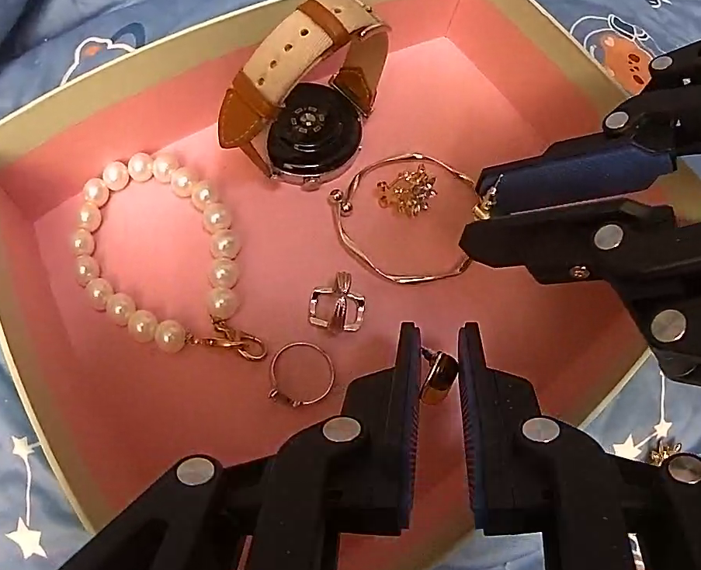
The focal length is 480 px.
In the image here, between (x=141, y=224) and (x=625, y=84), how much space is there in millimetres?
229

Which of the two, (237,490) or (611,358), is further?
(611,358)

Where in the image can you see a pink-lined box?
(10, 131)

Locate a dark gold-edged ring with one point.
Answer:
(438, 375)

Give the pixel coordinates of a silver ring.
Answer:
[338,305]

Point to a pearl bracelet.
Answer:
(157, 248)

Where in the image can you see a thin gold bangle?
(414,277)

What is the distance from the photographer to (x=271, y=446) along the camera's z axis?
133 millimetres

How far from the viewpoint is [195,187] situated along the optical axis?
0.488 feet

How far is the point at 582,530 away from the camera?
5.5 cm

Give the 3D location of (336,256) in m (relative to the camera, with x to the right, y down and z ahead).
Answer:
(-0.005, -0.009, 0.154)

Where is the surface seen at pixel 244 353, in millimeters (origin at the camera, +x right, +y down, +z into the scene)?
(-31, 21, 138)

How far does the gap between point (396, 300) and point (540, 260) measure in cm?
5.3

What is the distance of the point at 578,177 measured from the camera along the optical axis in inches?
4.58

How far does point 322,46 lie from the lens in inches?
4.45

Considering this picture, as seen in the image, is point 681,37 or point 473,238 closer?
point 473,238

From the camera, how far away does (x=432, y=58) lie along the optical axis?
0.188 metres

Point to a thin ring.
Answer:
(301, 373)

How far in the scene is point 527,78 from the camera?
16.9cm

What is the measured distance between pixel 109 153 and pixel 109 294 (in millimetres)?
46

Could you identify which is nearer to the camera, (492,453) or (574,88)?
(492,453)

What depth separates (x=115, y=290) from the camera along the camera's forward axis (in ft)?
0.459

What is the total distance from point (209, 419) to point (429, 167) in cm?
11.6
